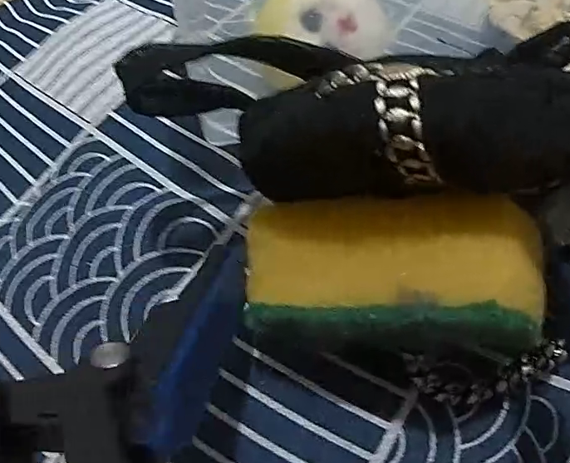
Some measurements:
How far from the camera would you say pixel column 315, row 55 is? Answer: 0.116 m from the camera.
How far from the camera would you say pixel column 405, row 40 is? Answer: 0.152 m from the camera.
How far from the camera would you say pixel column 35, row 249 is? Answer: 0.163 m from the camera.
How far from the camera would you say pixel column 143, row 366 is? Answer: 0.085 m from the camera.
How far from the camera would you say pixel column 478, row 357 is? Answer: 0.126 m from the camera.
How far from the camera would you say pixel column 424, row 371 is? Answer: 0.131 m from the camera.
